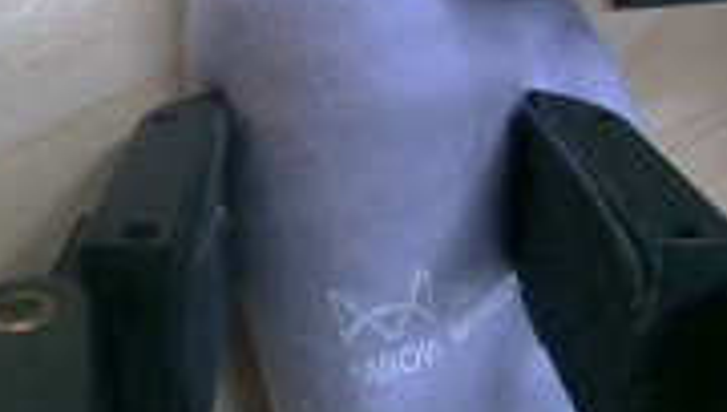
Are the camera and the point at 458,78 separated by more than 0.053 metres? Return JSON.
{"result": true}

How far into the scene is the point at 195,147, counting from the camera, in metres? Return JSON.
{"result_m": 0.078}

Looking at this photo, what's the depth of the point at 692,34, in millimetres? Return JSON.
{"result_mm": 160}

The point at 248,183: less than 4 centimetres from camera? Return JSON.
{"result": false}

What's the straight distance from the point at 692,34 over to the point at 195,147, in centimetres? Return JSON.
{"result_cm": 11.4}

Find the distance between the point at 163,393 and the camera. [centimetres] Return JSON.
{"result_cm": 6.6}

